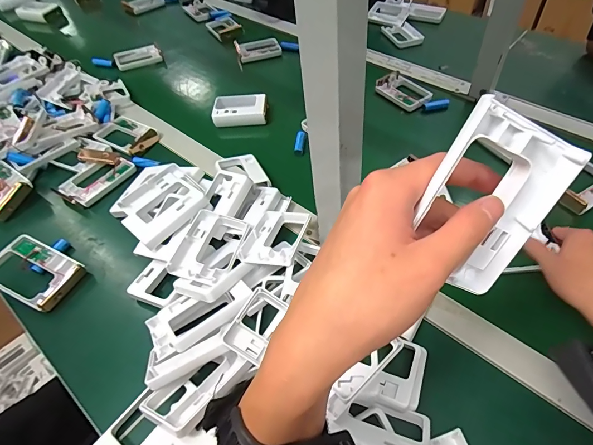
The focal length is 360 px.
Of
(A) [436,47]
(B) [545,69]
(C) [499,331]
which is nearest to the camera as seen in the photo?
(C) [499,331]

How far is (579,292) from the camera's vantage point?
0.308 m

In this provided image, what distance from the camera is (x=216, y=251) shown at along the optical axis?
0.469 metres

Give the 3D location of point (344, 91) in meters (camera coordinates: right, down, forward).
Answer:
(0.038, -0.103, 0.276)

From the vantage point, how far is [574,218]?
1.533ft

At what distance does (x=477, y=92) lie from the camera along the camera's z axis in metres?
0.643

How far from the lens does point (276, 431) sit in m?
0.175

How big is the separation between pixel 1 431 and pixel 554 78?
1.231 m

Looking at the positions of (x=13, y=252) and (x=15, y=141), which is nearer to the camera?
(x=13, y=252)

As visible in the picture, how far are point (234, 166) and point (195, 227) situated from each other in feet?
0.577

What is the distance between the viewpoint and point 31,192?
1.953ft

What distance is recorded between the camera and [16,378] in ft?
3.667

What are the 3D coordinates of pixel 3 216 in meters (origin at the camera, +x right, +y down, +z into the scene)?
(-0.431, -0.009, 0.580)

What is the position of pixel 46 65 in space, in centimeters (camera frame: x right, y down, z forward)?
(-52.7, -33.4, 82.2)

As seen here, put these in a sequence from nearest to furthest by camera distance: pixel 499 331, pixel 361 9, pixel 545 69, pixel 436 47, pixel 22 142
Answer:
pixel 361 9 < pixel 499 331 < pixel 22 142 < pixel 545 69 < pixel 436 47

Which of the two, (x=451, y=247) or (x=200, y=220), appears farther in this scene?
(x=200, y=220)

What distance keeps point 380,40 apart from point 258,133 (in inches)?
16.42

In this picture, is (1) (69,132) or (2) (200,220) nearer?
(2) (200,220)

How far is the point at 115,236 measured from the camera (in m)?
0.530

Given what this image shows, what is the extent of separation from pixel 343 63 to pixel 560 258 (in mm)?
299

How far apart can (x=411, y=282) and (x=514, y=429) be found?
0.286 metres

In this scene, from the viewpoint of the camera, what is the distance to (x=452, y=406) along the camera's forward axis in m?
0.332

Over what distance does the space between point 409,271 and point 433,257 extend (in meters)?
0.013
